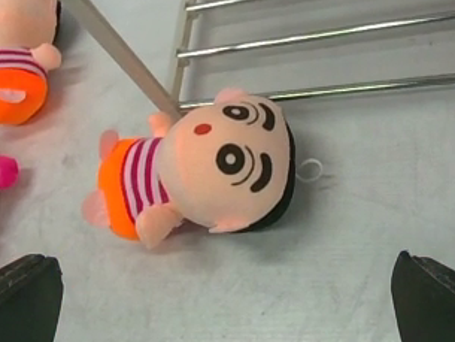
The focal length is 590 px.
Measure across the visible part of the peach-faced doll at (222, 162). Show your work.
Physical size ≈ 16.4 cm
Edge pixels: (97, 183), (293, 151)
Apparent size = √((293 - 97)² + (183 - 151)²) = 199 px
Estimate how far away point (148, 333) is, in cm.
49.0
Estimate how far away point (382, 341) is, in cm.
41.7
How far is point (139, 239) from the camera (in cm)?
49.3
